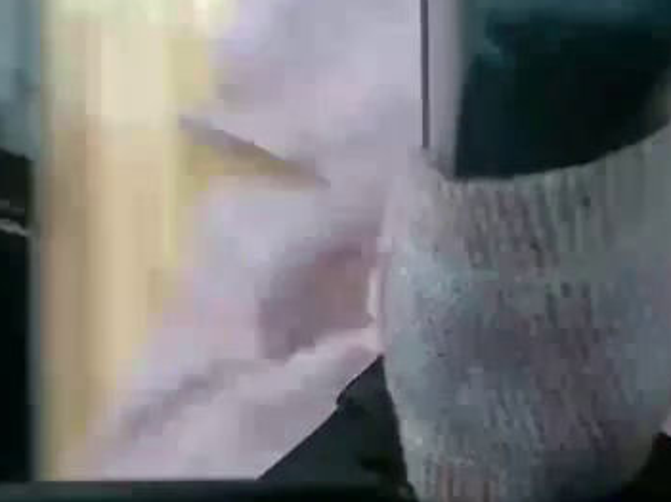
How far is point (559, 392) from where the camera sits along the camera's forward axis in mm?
54

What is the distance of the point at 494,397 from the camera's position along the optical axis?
0.181 feet

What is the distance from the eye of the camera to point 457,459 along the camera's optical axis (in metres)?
0.06

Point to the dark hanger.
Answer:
[561,35]

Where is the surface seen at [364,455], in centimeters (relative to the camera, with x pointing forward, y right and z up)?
(6.2, 0.3, -2.0)

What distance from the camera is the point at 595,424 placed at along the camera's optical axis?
5.5 cm

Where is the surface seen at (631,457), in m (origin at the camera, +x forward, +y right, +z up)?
(0.058, 0.029, -0.020)

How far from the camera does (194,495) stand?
36mm

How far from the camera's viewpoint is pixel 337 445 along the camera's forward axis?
6.4 cm

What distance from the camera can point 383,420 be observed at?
68 millimetres

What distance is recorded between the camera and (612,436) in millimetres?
55

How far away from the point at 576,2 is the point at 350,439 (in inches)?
1.83

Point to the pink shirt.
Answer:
(308, 292)

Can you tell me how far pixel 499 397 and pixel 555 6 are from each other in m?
0.03

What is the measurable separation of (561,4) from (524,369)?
0.100 ft
